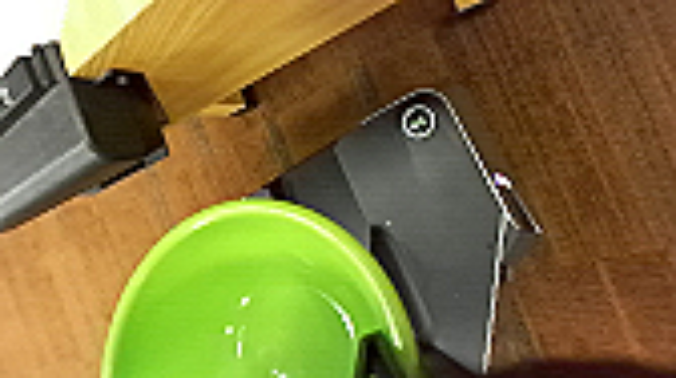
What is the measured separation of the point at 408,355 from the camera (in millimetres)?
117

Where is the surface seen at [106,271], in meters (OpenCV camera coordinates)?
(-1.063, 0.382, 1.673)

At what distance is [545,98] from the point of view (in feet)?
2.481

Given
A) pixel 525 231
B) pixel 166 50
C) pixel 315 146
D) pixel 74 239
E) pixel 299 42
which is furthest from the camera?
pixel 74 239

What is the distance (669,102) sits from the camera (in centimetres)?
66.9

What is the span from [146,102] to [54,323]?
2439mm

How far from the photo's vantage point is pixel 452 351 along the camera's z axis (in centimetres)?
60.8

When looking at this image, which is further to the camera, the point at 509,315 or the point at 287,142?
the point at 287,142

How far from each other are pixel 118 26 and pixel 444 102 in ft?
1.626

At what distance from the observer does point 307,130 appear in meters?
1.032

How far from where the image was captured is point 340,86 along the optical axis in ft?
3.149

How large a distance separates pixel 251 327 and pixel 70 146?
0.500 ft

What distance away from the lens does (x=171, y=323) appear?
0.172 m

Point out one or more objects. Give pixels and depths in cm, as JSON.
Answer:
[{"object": "green bowl", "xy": [255, 295], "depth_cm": 18.4}]

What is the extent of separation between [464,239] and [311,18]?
458mm

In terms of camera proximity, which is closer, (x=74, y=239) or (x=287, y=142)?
(x=287, y=142)

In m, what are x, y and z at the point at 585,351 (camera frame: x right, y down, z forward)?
(0.541, 0.357, 0.791)

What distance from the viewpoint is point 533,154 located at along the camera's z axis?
2.568 feet
